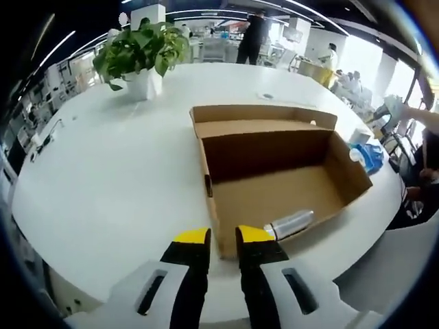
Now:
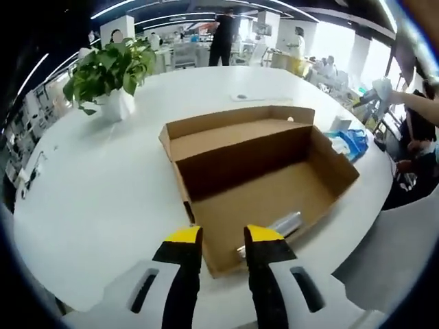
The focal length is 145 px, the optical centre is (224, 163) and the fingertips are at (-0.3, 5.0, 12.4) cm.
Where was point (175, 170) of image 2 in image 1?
[200, 147]
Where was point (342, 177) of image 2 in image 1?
[355, 185]
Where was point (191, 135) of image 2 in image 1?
[215, 121]
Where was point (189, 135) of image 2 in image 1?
[214, 121]
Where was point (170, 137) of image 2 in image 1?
[195, 120]
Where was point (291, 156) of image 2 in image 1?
[309, 158]
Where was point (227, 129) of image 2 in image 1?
[252, 121]
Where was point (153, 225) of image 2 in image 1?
[169, 206]
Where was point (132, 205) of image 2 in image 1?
[149, 181]
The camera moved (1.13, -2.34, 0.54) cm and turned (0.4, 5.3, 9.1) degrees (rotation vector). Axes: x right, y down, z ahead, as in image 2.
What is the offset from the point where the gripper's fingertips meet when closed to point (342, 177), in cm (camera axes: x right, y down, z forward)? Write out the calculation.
Match in image 1: (355, 185)
Lens distortion: too large to triangulate
Depth ≈ 22.3 cm
Right of the camera ≈ 24.1 cm
Down from the camera ≈ 2.8 cm
From the fingertips = (right, down, depth) - fingertips = (24.1, 2.8, 22.3) - (-0.3, 5.0, 12.4) = (24.4, -2.2, 9.9) cm
Between the fingers? no
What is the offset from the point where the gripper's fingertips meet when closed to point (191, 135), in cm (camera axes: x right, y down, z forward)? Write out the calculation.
Match in image 1: (215, 121)
Lens distortion: small
With the camera's turn undone = (215, 121) rotated by (-0.4, -5.3, -9.1) degrees = (195, 125)
Disparity in y = 125 - 135 = -10 px
Pixels from centre = 125 - 163 = -38 px
Depth = (focal length * move down - pixels from centre * move ahead) / disparity = (145 * (-2.34) - (-38) * 0.54) / (-10) = (-339.3 - (-20.52)) / (-10) = -318.78 / (-10) = 31.9 cm
Right of the camera ≈ -7.6 cm
Down from the camera ≈ -6.4 cm
From the fingertips = (right, down, depth) - fingertips = (-7.6, -6.4, 31.9) - (-0.3, 5.0, 12.4) = (-7.3, -11.4, 19.5) cm
Between the fingers? no
